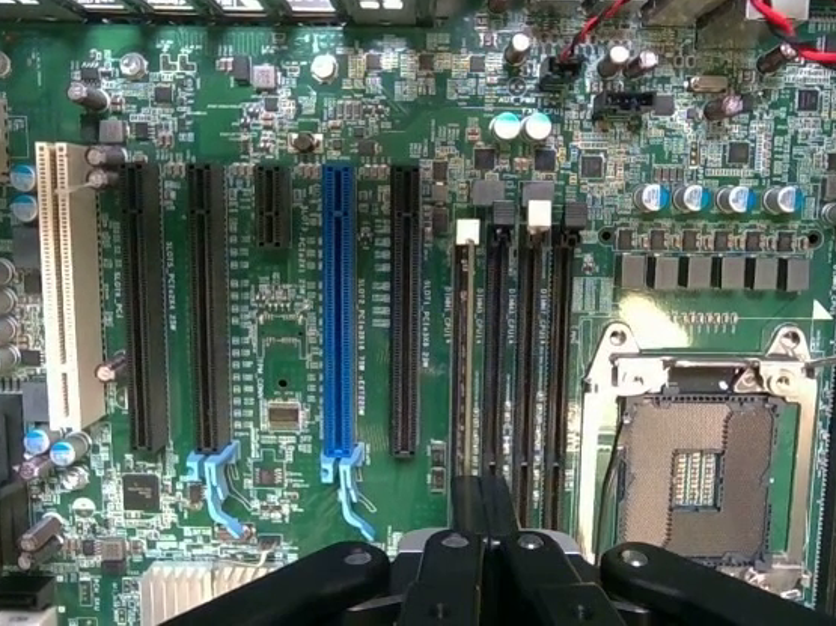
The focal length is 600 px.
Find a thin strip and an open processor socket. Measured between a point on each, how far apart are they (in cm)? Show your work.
Thin strip: pixel (463, 355), depth ≈ 19.0 cm
Open processor socket: pixel (701, 476), depth ≈ 19.5 cm
Gap across the image ≈ 8.9 cm
Depth gap = 19.5 - 19.0 = 0.5 cm
Total distance = √(gap across the image² + depth gap²) = √(8.9² + 0.5²) = 8.9 cm
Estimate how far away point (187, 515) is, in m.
0.196
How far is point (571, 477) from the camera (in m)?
0.195
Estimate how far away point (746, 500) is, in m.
0.195
